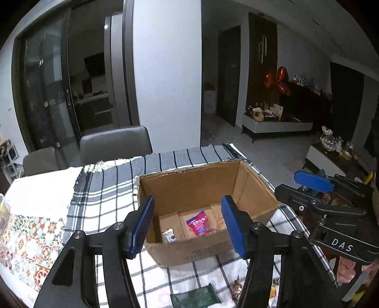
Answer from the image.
farther item, the cardboard box at (189, 185) vs the checked cloth at (113, 189): the checked cloth
est. distance the cardboard box at (189, 185) to the checked cloth at (113, 189): 291mm
the surface at (132, 137) depth: 627mm
camera-to-surface at (280, 257) distance: 242mm
closest to lens, the surface at (298, 221) or the surface at (211, 76): the surface at (298, 221)
the surface at (182, 60) compared to the surface at (268, 157), nearer: the surface at (182, 60)
